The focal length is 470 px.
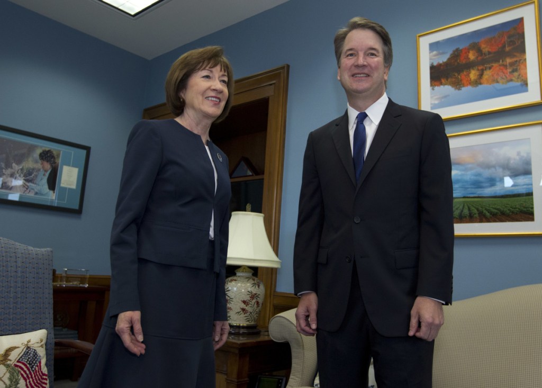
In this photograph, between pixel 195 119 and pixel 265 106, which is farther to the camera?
pixel 265 106

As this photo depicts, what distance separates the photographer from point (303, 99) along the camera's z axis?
3.06 meters

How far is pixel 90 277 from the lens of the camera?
3.83 metres

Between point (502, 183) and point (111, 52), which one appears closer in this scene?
point (502, 183)

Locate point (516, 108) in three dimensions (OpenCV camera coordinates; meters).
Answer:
(1.11, -0.39, 2.13)

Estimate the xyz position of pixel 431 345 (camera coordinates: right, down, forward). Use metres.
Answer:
(0.39, 0.36, 1.13)

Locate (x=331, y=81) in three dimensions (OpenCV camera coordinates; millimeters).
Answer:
(373, -700, 2918)

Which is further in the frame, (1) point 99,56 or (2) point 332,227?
(1) point 99,56

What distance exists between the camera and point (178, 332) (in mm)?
1139

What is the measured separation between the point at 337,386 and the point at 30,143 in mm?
3257

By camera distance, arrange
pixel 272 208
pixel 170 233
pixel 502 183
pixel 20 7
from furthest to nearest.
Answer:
pixel 20 7 > pixel 272 208 > pixel 502 183 > pixel 170 233

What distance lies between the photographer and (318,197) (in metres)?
1.37

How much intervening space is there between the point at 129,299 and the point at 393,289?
0.62 m

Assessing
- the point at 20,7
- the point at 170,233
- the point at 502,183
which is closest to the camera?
the point at 170,233

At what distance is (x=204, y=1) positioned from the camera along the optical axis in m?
3.41

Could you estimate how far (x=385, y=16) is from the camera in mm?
2732

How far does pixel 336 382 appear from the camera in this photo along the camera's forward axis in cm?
116

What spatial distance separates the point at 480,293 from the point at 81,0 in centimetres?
331

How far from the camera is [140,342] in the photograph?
1.10 meters

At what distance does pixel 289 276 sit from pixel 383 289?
1.82m

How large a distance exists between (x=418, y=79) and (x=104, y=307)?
294 cm

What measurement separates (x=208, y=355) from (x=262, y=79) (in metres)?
2.43

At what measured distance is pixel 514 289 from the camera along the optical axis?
1.82m
